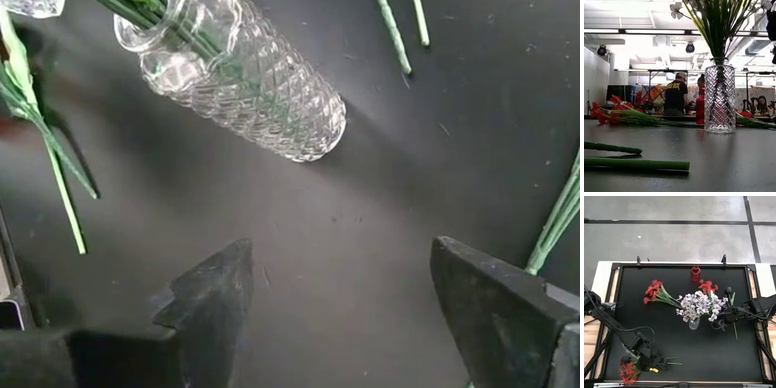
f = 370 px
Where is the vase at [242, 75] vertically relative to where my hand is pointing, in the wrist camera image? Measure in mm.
Target offset 46 millimetres up.
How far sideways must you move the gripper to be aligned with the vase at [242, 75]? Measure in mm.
About 39 millimetres left.
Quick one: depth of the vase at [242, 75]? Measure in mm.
145 millimetres, roughly.
